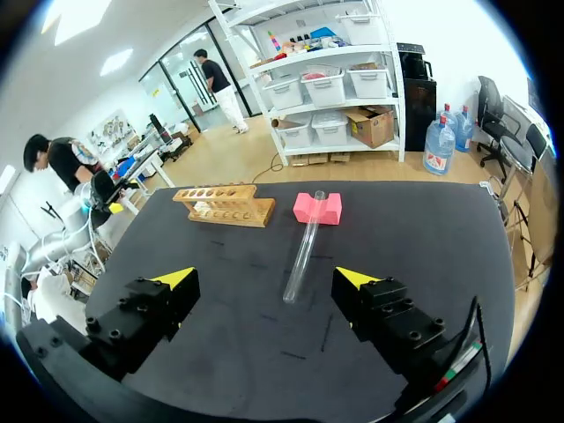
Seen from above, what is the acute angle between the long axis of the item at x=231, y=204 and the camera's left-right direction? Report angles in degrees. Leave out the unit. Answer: 18
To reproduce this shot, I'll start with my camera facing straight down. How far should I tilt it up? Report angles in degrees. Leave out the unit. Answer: 45
